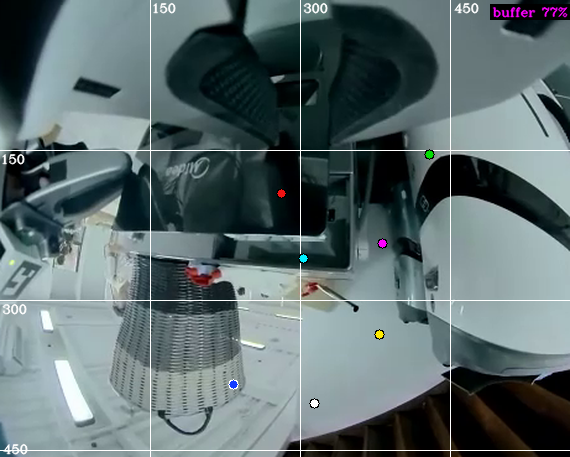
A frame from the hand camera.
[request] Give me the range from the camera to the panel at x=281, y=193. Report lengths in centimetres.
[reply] 10.4 cm
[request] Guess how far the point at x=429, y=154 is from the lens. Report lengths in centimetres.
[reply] 37.7 cm
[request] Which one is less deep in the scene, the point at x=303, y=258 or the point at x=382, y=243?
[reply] The point at x=303, y=258
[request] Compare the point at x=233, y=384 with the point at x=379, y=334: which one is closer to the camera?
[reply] The point at x=233, y=384
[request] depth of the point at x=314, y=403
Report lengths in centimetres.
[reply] 128.3 cm
